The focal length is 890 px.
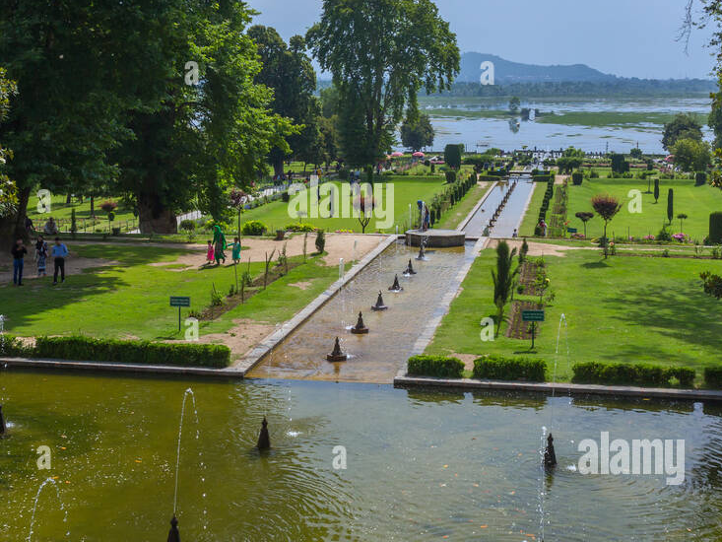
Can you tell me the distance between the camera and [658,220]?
171ft

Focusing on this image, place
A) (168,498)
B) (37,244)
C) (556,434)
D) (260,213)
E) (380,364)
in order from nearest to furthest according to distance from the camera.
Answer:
(168,498), (556,434), (380,364), (37,244), (260,213)

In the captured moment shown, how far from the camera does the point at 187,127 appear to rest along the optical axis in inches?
1528

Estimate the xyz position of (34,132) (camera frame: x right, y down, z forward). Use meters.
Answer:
(-10.42, -4.42, 28.18)

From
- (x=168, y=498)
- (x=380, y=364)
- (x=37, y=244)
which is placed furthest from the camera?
(x=37, y=244)

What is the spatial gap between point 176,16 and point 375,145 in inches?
1912

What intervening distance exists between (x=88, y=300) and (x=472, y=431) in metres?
14.5

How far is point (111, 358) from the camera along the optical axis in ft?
66.4

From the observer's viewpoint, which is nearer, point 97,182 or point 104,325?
point 104,325

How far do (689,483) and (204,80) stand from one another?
2844cm

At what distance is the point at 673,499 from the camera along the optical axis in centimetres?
1363

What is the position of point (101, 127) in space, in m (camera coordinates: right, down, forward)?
(-8.71, -4.82, 29.68)

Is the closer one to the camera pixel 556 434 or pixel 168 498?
pixel 168 498

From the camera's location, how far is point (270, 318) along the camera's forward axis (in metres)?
24.6

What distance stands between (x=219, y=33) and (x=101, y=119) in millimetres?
9511

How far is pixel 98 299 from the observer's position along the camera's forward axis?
26.8 m

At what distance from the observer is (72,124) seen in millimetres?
28773

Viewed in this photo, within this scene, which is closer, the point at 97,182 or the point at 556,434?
the point at 556,434

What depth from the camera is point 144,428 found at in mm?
16445

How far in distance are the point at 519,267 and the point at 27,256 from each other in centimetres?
1786

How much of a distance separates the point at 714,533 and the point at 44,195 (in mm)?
28980

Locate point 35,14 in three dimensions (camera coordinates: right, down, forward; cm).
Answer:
(-1034, -816, 2795)

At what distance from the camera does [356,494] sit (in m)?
13.6
